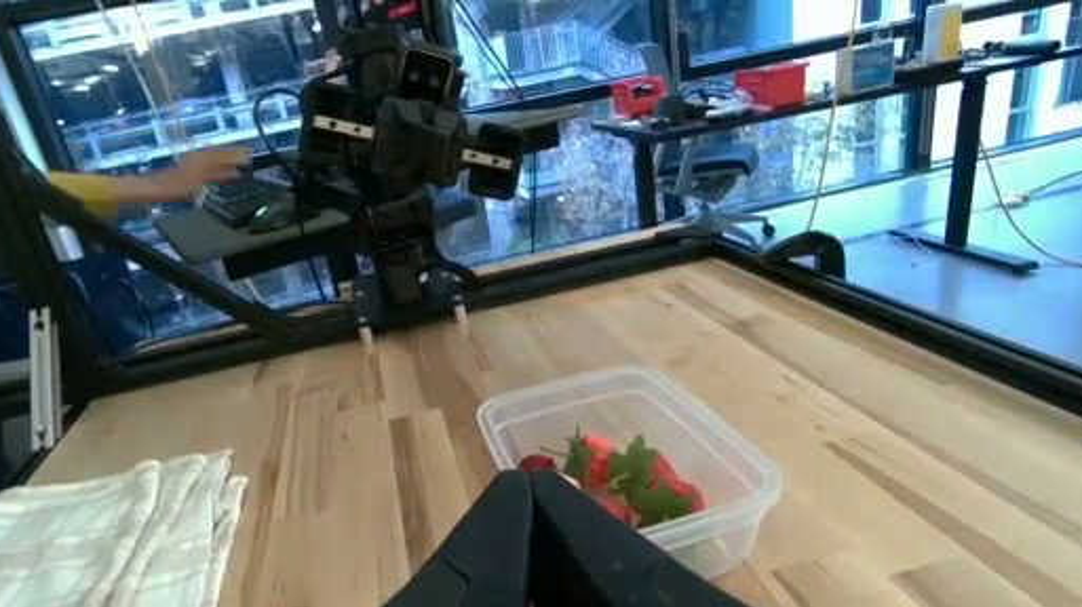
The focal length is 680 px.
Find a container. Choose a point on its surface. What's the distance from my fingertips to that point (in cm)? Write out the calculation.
Where the fingertips would meet: pixel (535, 497), depth: about 10.9 cm
Container: pixel (777, 83), depth: about 237.6 cm
Forward = object depth - fingertip depth = 237.6 - 10.9 = 226.7 cm
Right of the fingertips: about 107.1 cm
Down from the fingertips: about -106.7 cm
Straight-line distance = sqrt(forward^2 + right^2 + down^2) = sqrt(226.7^2 + 107.1^2 + (-106.7)^2) = 272.5 cm
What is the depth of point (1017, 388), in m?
0.45
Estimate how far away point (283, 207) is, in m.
1.13
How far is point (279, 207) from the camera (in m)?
1.13
